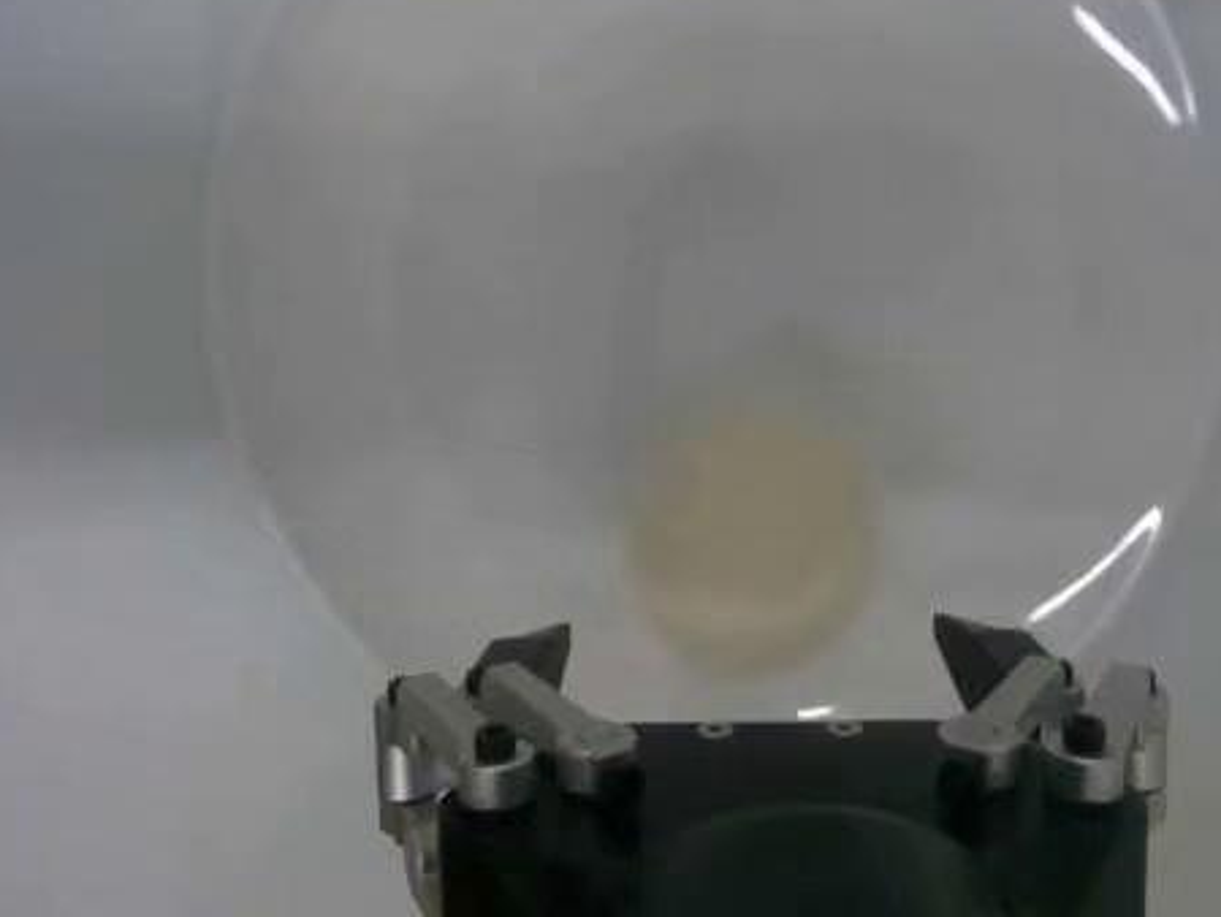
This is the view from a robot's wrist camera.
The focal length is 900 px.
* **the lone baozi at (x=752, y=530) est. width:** 8.1 cm
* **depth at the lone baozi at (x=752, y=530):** 29.1 cm
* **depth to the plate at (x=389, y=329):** 26.1 cm
